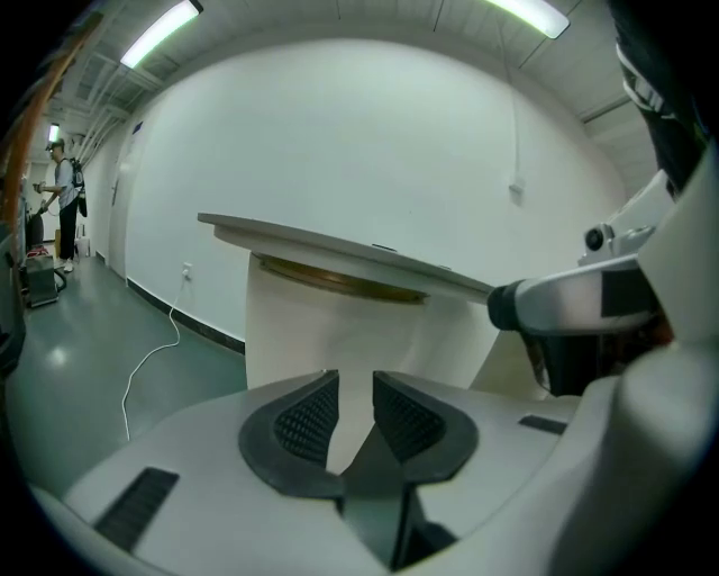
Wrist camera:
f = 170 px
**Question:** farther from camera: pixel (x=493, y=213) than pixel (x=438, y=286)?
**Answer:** yes

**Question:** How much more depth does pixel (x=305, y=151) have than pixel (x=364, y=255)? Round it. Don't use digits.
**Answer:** fifty-four centimetres

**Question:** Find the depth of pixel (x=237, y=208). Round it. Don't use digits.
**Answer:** seventy-three centimetres

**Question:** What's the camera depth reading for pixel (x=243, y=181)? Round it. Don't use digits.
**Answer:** seventy centimetres

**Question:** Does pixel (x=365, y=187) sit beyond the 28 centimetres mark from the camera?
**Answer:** yes

